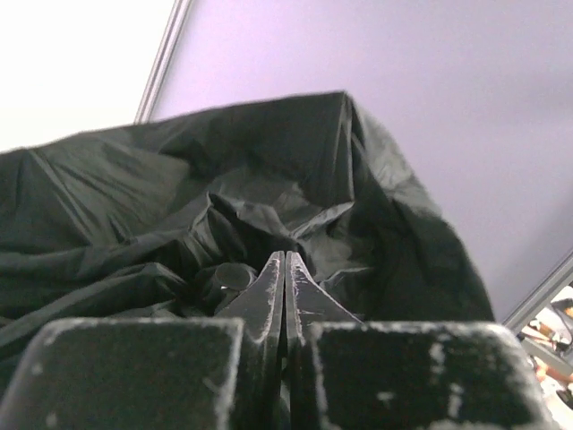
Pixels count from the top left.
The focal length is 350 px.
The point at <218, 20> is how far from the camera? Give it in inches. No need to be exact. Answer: about 33 in
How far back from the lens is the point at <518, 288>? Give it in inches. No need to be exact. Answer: about 29 in
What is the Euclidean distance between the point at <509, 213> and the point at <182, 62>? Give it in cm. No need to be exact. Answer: about 85 cm
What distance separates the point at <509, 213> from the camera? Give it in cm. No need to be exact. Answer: about 71 cm
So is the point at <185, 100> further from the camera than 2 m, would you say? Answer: no
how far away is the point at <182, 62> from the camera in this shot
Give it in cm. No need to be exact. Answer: about 90 cm
